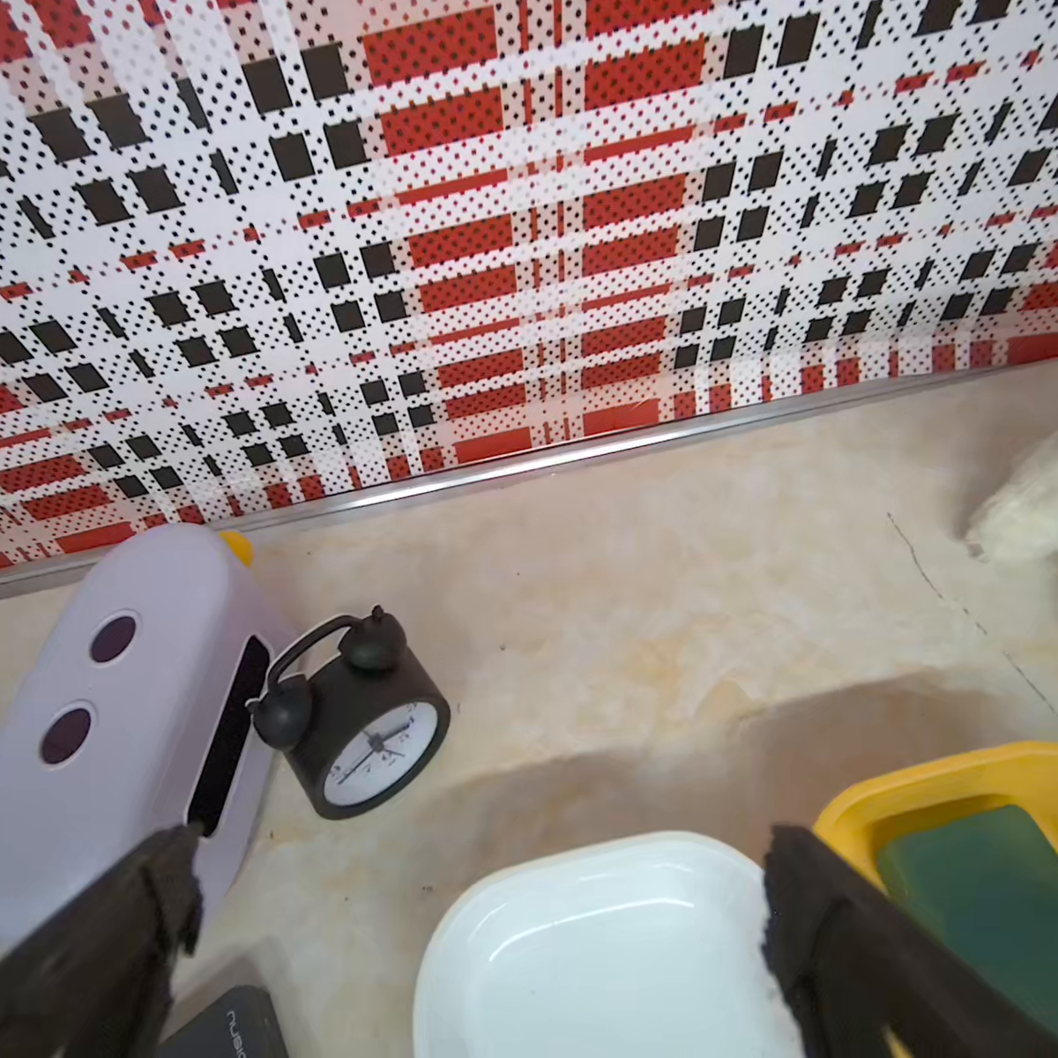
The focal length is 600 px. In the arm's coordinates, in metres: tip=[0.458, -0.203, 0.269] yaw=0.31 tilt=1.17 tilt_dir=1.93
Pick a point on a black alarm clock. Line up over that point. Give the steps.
Black alarm clock: at (355, 721)
Going straight down, the gripper lands at: (535, 988)
Gap right in the picture ≈ -0.079 m
Gap up in the picture ≈ 0.097 m
Picture right, in the arm's axes = (cos(yaw), sin(yaw)) = (cos(0.31), sin(0.31)) = (0.952, 0.305)
Picture up, in the arm's axes = (-sin(yaw), cos(yaw)) = (-0.305, 0.952)
Move = gap right × picture right + gap up × picture up = -0.079 × (0.952, 0.305) + 0.097 × (-0.305, 0.952) = (-0.105, 0.068) m
New position = tip + move = (0.458, -0.203) + (-0.105, 0.068) = (0.353, -0.135) m
Distance to move = √((-0.105)² + 0.068²) = 0.125 m
Lined up already (within 0.02 m)? 0.125 ≥ 0.02, so no
